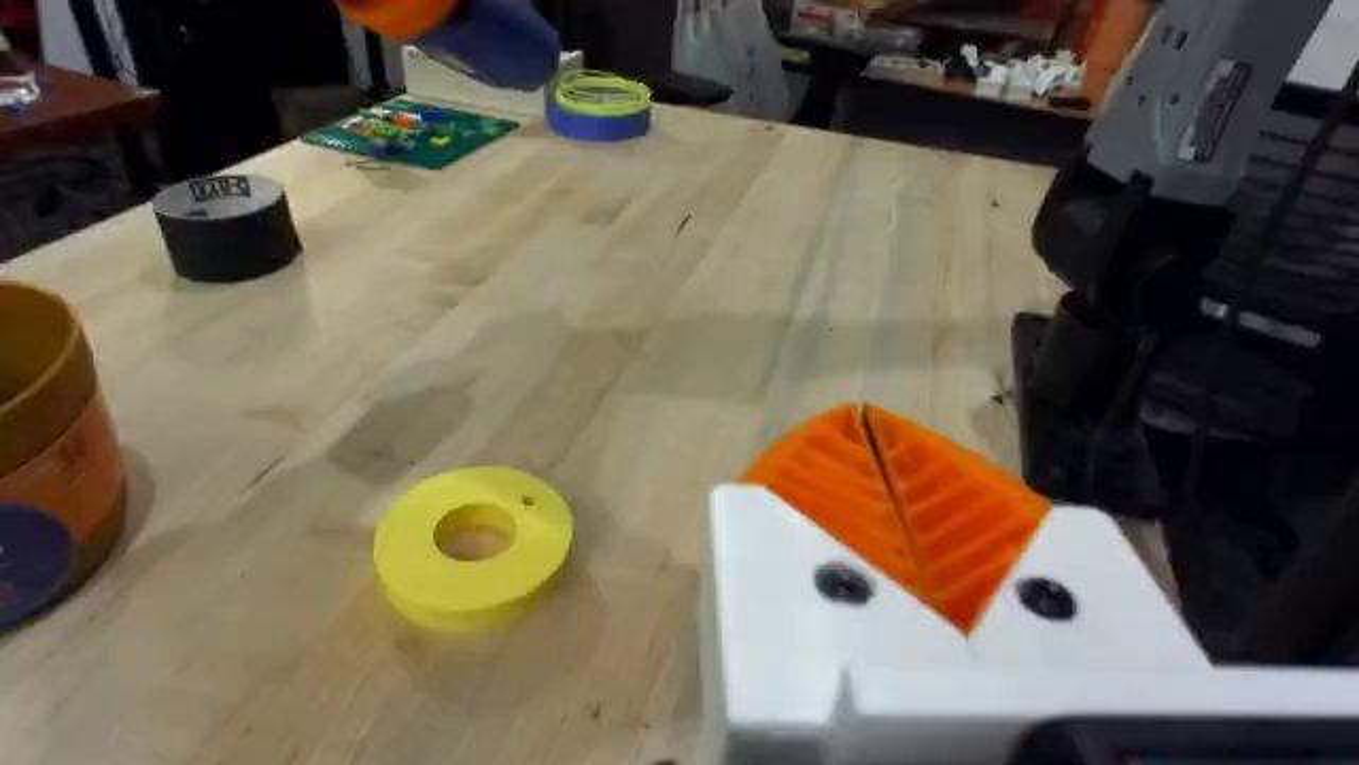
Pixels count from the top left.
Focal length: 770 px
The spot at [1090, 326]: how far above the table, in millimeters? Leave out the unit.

75

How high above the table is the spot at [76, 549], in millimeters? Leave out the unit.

22

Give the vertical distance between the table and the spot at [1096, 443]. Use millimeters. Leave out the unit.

20

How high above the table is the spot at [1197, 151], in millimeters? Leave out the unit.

175

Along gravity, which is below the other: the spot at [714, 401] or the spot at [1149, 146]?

spot at [714, 401]

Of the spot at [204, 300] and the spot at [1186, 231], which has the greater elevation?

spot at [1186, 231]

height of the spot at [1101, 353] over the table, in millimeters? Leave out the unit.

62

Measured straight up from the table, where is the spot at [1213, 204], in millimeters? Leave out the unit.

149

